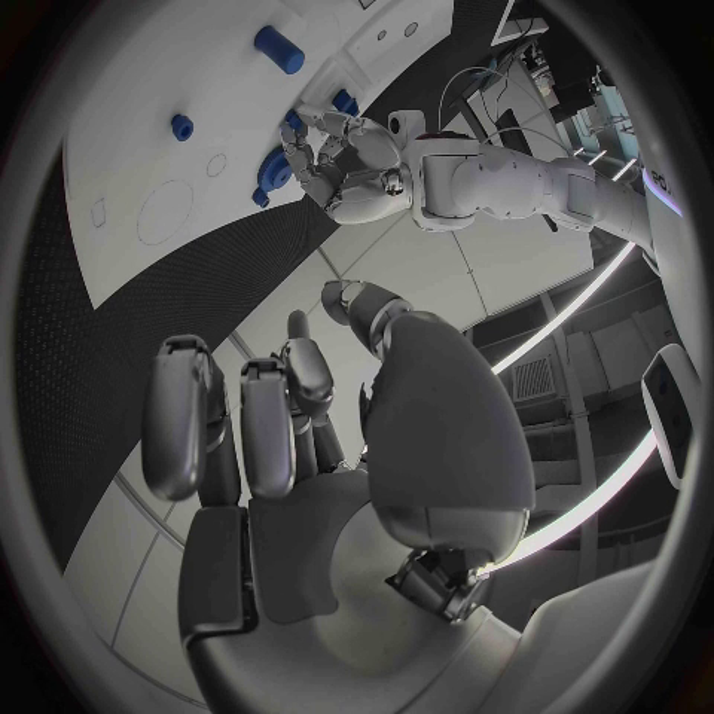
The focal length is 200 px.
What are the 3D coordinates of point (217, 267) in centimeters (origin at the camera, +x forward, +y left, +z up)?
(30.8, 25.0, 13.3)

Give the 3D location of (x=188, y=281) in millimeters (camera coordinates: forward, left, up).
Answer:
(247, 263, 95)

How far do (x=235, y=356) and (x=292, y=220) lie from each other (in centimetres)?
96.0

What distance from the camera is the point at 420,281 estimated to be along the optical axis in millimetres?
1380

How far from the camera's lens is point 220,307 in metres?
0.467

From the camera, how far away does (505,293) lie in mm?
1245

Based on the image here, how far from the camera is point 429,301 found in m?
1.411

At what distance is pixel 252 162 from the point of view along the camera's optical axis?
0.175m

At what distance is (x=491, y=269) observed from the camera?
1220 mm

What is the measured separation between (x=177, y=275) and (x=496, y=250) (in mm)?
1701

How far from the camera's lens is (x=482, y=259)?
1.214 meters

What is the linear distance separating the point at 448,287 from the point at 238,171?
1483 mm

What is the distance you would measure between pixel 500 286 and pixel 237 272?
1664 millimetres

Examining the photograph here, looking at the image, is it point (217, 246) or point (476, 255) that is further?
point (476, 255)

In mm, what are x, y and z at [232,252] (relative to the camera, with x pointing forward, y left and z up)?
(320, 227, 158)

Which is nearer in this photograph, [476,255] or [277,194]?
[277,194]

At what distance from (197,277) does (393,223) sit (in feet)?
4.434

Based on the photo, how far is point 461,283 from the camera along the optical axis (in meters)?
1.323

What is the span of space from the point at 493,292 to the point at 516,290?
21.8 cm

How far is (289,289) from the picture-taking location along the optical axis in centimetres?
124.6
